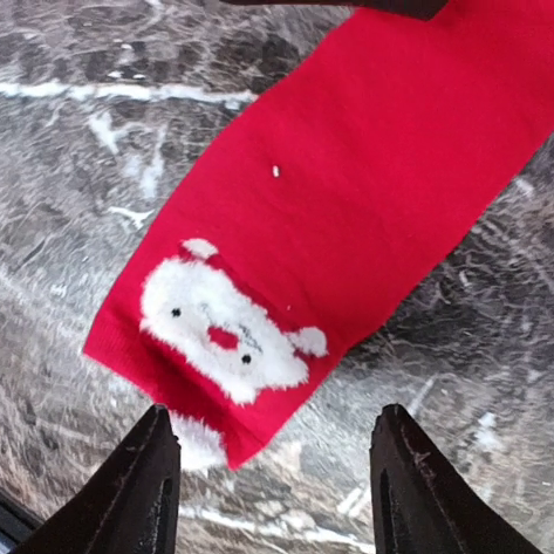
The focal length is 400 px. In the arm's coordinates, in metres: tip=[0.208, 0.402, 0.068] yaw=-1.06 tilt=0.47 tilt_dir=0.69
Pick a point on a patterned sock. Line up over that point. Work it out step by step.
Patterned sock: at (378, 186)
Spot straight below the gripper: (293, 350)
Offset right in the image ~ 0.028 m
Offset up in the image ~ 0.053 m
Image right, in the arm's axes = (cos(yaw), sin(yaw)) = (cos(-1.06), sin(-1.06)) = (0.489, -0.872)
Image up, in the arm's axes = (-sin(yaw), cos(yaw)) = (0.872, 0.489)
Move = offset right * image right + offset up * image up = 0.028 * (0.489, -0.872) + 0.053 * (0.872, 0.489) = (0.060, 0.002) m
Goal = tip + move = (0.208, 0.402) + (0.060, 0.002) = (0.268, 0.404) m
Length of the move = sqrt(0.060**2 + 0.002**2) = 0.060 m
Lined up before the move (within 0.02 m)? 0.060 >= 0.02, so no
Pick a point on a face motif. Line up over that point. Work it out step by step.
Face motif: at (220, 323)
Spot straight below the gripper: (293, 350)
Offset right in the image ~ -0.024 m
Offset up in the image ~ 0.008 m
Image right, in the arm's axes = (cos(yaw), sin(yaw)) = (cos(-1.06), sin(-1.06)) = (0.489, -0.872)
Image up, in the arm's axes = (-sin(yaw), cos(yaw)) = (0.872, 0.489)
Move = offset right * image right + offset up * image up = -0.024 * (0.489, -0.872) + 0.008 * (0.872, 0.489) = (-0.005, 0.025) m
Goal = tip + move = (0.208, 0.402) + (-0.005, 0.025) = (0.203, 0.427) m
Length of the move = sqrt((-0.005)**2 + 0.025**2) = 0.025 m
Lined up before the move (within 0.02 m)? 0.025 >= 0.02, so no
